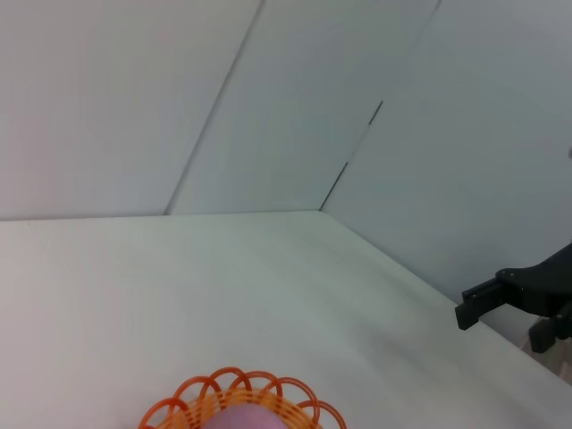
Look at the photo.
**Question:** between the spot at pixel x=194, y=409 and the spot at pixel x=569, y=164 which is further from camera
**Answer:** spot at pixel x=569, y=164

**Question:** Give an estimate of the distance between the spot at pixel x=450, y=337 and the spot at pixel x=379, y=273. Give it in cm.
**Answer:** 13.8

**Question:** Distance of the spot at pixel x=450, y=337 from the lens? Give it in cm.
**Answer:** 70.8

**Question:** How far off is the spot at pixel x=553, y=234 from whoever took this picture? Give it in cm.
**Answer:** 77.0

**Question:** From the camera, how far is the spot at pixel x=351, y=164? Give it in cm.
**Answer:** 91.3

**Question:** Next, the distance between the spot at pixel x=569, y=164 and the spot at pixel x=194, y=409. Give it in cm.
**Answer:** 64.2

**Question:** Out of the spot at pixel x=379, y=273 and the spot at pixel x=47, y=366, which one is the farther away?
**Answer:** spot at pixel x=379, y=273

